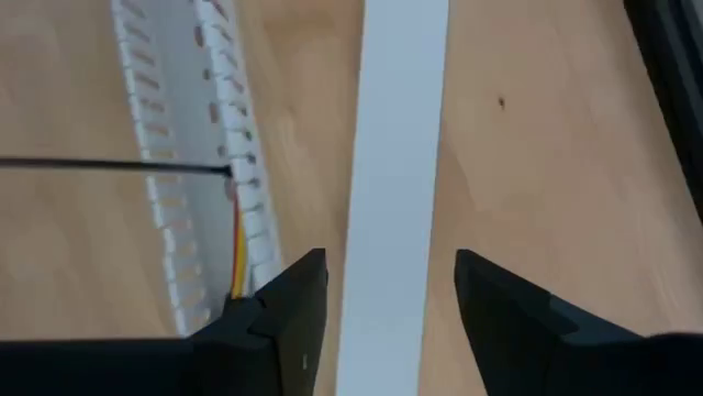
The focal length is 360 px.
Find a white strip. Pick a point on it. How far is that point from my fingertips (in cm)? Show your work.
Where the fingertips would meet: at (389, 260), depth ≈ 10.9 cm
White strip: at (397, 141), depth ≈ 23.1 cm
Forward = object depth − fingertip depth = 23.1 − 10.9 = 12.2 cm
Right of the fingertips ≈ 1.7 cm
Down from the fingertips ≈ -5.6 cm
Total distance = √(forward² + right² + down²) = √(12.2² + 1.7² + (-5.6)²) = 13.5 cm
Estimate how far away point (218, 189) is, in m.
0.237
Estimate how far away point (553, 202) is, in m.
0.229
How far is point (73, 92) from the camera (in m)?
0.238
